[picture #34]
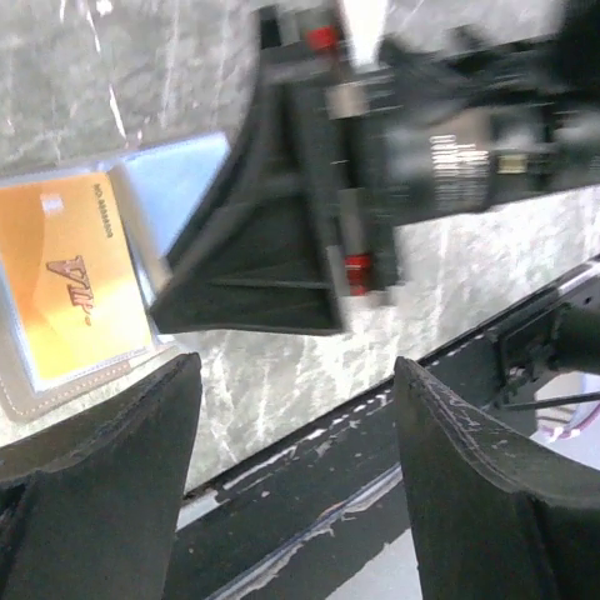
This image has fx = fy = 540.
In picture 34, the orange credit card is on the left.
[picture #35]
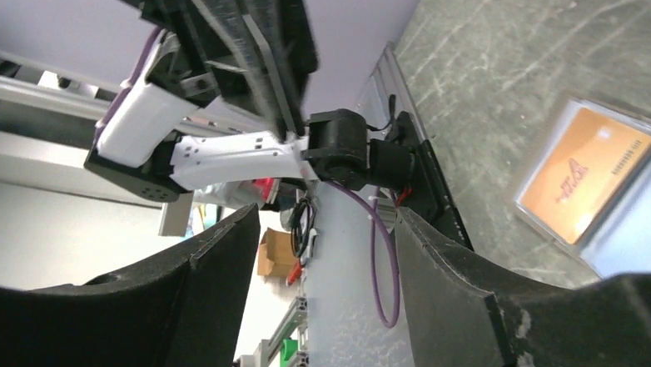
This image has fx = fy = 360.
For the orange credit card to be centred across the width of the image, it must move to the left.
